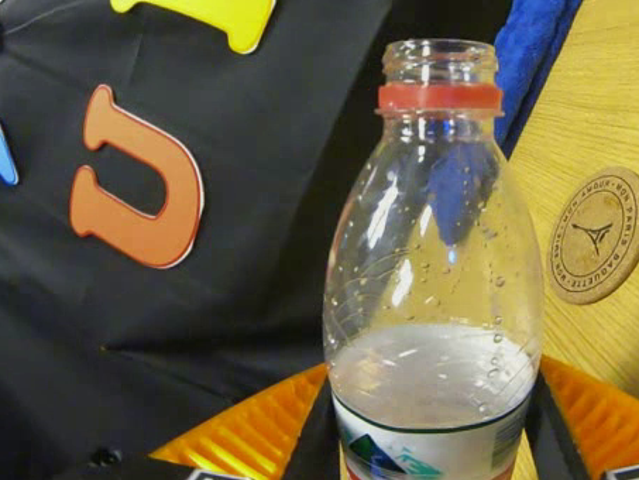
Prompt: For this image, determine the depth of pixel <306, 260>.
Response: 27.8 in.

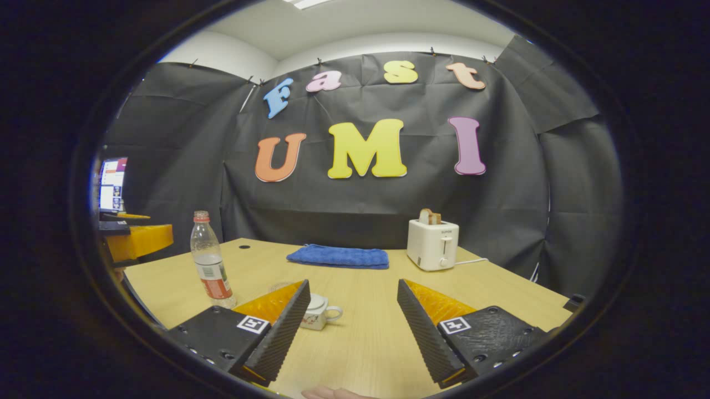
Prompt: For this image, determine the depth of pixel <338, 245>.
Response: 31.3 in.

